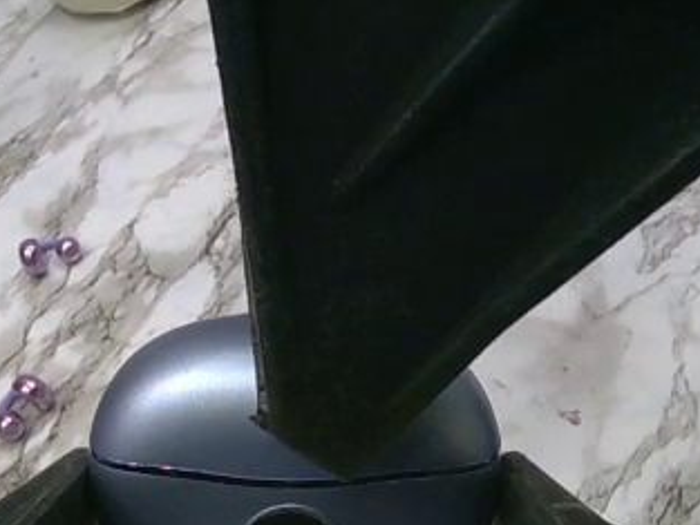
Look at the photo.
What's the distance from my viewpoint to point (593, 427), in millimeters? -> Looks like 321 millimeters.
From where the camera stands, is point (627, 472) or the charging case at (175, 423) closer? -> Should be the charging case at (175, 423).
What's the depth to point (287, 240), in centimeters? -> Estimated at 9.4 centimeters.
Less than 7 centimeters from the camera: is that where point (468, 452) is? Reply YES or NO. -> NO.
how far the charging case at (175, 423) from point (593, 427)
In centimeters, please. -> Roughly 22.9 centimeters in a straight line.
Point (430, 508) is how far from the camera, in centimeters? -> I'd say 12.7 centimeters.
